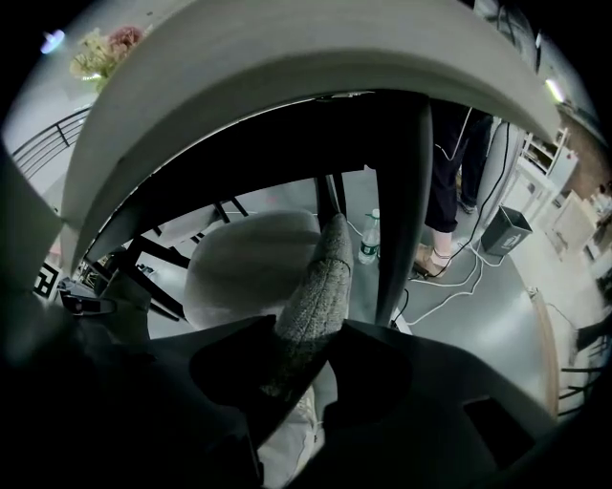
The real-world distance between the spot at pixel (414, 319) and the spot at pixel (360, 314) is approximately 273 millimetres.
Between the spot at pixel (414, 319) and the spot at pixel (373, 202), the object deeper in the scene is the spot at pixel (373, 202).
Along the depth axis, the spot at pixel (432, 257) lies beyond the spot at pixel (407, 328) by 120 millimetres.
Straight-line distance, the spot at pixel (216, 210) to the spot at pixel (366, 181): 1253 millimetres.
